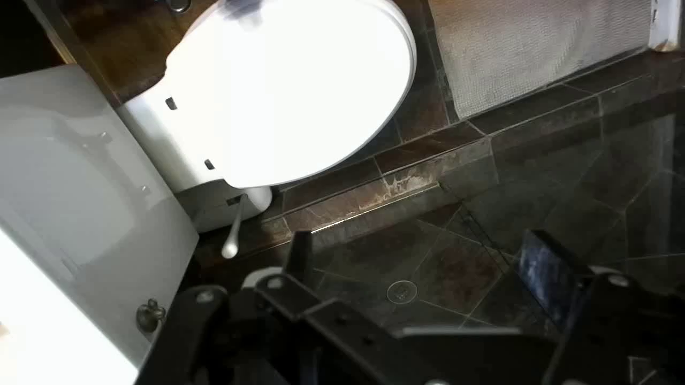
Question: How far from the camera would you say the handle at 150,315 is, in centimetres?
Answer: 57.3 centimeters

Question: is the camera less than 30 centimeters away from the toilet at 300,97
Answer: no

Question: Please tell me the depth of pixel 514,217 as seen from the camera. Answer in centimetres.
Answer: 113.0 centimeters

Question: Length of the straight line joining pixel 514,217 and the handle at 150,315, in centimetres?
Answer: 95.7 centimeters

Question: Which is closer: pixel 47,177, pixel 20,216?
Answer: pixel 20,216

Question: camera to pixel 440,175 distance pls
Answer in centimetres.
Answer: 108.9 centimeters

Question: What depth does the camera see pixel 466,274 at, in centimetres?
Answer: 114.7 centimeters

